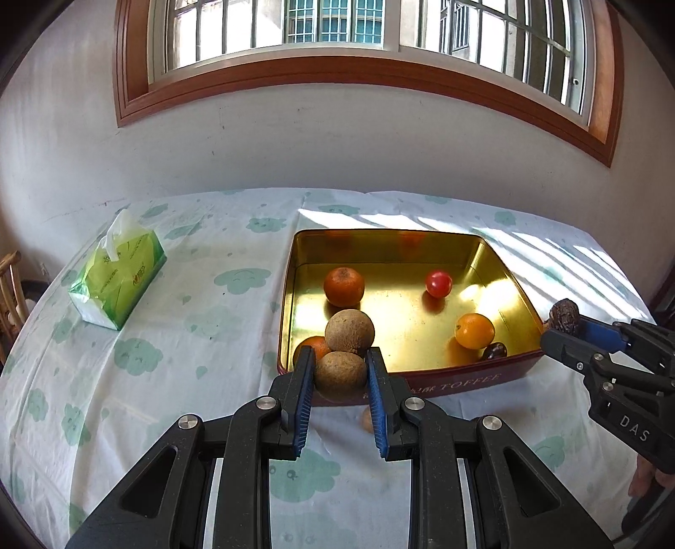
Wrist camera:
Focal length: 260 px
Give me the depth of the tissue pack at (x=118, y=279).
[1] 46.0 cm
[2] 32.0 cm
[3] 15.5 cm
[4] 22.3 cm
4
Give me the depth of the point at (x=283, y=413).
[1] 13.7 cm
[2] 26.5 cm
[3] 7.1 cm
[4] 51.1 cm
3
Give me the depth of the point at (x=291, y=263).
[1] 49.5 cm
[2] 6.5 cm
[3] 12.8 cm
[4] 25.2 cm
4
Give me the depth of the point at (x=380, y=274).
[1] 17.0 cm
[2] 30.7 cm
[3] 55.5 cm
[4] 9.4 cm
2
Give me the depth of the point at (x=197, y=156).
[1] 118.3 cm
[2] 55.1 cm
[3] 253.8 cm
2
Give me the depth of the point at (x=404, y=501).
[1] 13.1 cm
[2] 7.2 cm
1
